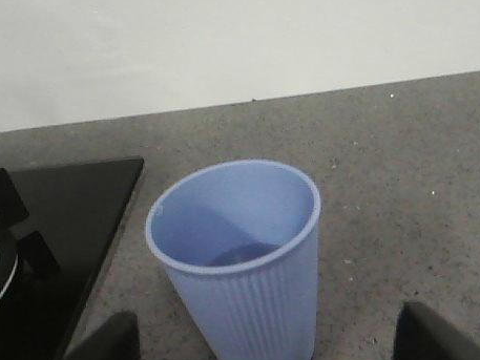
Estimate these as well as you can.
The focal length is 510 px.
What's the biggest dimension of the pale-blue ribbed cup seen at 231,231, in mm? Digits only.

116

The pale-blue ribbed cup seen at 231,231 width, in mm? Digits only.

74

Can you tell how far the pale-blue ribbed cup seen at 231,231 is from the camera, in mm? Digits only.

284

